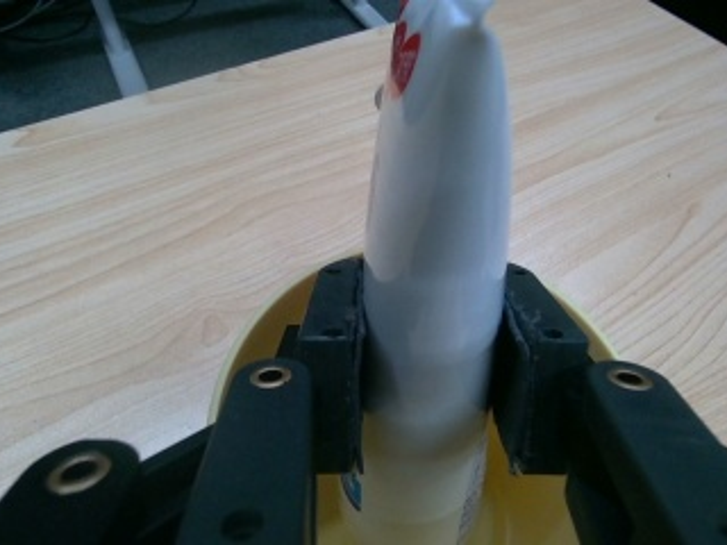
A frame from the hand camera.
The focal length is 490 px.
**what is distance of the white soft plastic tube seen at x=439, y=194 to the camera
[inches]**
2.6 in or so.

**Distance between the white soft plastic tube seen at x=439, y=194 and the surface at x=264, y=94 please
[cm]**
Straight line: 27.3 cm.

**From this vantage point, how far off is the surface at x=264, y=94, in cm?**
Approximately 31.1 cm.

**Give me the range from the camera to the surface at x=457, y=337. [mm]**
The depth is 77 mm.

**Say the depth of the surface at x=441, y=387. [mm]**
Looks like 81 mm.

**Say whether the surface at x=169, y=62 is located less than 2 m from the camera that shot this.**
Yes

